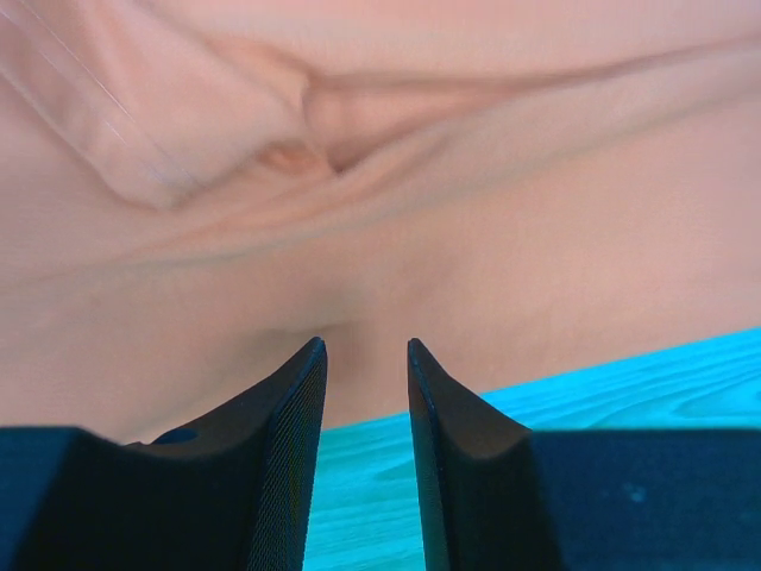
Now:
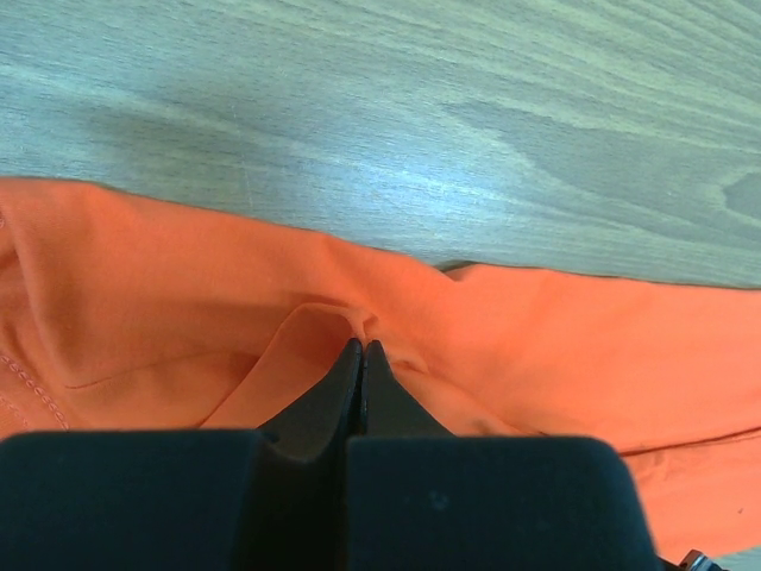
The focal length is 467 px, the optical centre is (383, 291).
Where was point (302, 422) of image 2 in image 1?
on the gripper
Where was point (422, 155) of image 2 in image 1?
out of view
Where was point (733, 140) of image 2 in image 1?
out of view
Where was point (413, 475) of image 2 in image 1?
on the gripper
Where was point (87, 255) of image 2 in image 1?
out of view
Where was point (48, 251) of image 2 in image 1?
out of view
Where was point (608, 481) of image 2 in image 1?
on the gripper
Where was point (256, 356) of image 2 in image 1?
out of view
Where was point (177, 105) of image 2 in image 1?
out of view
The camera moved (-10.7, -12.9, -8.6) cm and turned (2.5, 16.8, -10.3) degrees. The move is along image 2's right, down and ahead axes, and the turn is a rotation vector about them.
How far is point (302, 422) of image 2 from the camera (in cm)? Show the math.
In image 1: it moves with the camera, so can't triangulate
Depth by eye ≈ 8.2 cm
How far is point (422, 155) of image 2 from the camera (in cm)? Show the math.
In image 1: out of view, so can't triangulate
Depth by eye ≈ 18.2 cm
